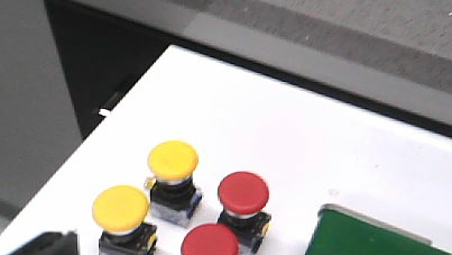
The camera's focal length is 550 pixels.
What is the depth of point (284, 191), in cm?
48.9
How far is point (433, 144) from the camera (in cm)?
54.2
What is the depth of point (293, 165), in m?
0.51
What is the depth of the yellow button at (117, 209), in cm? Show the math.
True span ≈ 3.6 cm
Opposite edges: (93, 209), (147, 209)
Span in the image = 147 − 93 = 54 px
Depth = focal length × true span ÷ span in the image = 550 × 3.6 ÷ 54 = 36.7 cm
